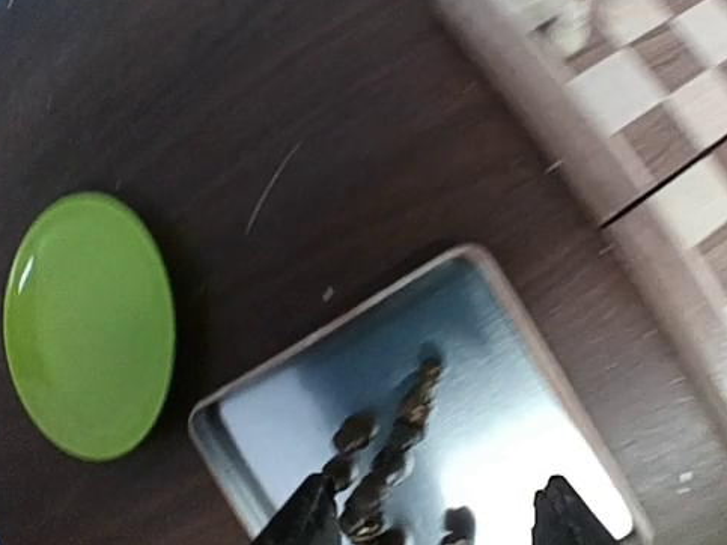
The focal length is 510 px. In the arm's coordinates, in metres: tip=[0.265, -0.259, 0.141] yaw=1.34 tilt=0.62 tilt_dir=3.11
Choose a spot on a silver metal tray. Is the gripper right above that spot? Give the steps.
Silver metal tray: pixel (512, 426)
Where the gripper would land: (473, 406)
Offset right in the picture ≈ 0.018 m
Offset up in the picture ≈ -0.010 m
Picture right, in the arm's axes = (cos(yaw), sin(yaw)) = (cos(1.34), sin(1.34)) = (0.229, 0.973)
Picture up, in the arm's axes = (-sin(yaw), cos(yaw)) = (-0.973, 0.229)
Move = offset right × picture right + offset up × picture up = 0.018 × (0.229, 0.973) + (-0.010) × (-0.973, 0.229) = (0.014, 0.015) m
Goal = tip + move = (0.265, -0.259) + (0.014, 0.015) = (0.279, -0.244) m
Distance to move = √(0.014² + 0.015²) = 0.021 m
Lined up (within 0.02 m)? 0.021 ≥ 0.02, so no
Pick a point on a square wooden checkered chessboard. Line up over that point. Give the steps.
Square wooden checkered chessboard: pixel (720, 125)
Where the gripper would land: (473, 406)
Offset right in the picture ≈ 0.112 m
Offset up in the picture ≈ 0.119 m
Picture right, in the arm's axes = (cos(yaw), sin(yaw)) = (cos(1.34), sin(1.34)) = (0.229, 0.973)
Picture up, in the arm's axes = (-sin(yaw), cos(yaw)) = (-0.973, 0.229)
Move = offset right × picture right + offset up × picture up = 0.112 × (0.229, 0.973) + 0.119 × (-0.973, 0.229) = (-0.090, 0.136) m
Goal = tip + move = (0.265, -0.259) + (-0.090, 0.136) = (0.175, -0.123) m
Distance to move = √((-0.090)² + 0.136²) = 0.163 m
Lined up before moving (within 0.02 m)? 0.163 ≥ 0.02, so no
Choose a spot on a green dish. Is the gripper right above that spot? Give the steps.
Green dish: pixel (88, 309)
Where the gripper would land: (473, 406)
Offset right in the picture ≈ -0.223 m
Offset up in the picture ≈ 0.036 m
Picture right, in the arm's axes = (cos(yaw), sin(yaw)) = (cos(1.34), sin(1.34)) = (0.229, 0.973)
Picture up, in the arm's axes = (-sin(yaw), cos(yaw)) = (-0.973, 0.229)
Move = offset right × picture right + offset up × picture up = -0.223 × (0.229, 0.973) + 0.036 × (-0.973, 0.229) = (-0.086, -0.209) m
Goal = tip + move = (0.265, -0.259) + (-0.086, -0.209) = (0.179, -0.468) m
Distance to move = √((-0.086)² + (-0.209)²) = 0.226 m
Lined up (within 0.02 m)? 0.226 ≥ 0.02, so no
